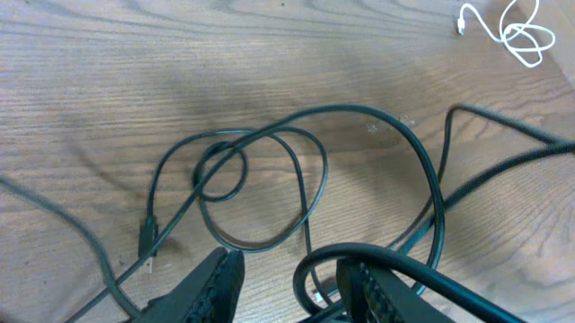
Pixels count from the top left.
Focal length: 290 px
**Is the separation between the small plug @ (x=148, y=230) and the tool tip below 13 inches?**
Yes

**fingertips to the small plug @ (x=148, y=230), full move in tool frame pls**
Left by 4.8 inches; down by 3.6 inches; forward by 5.1 inches

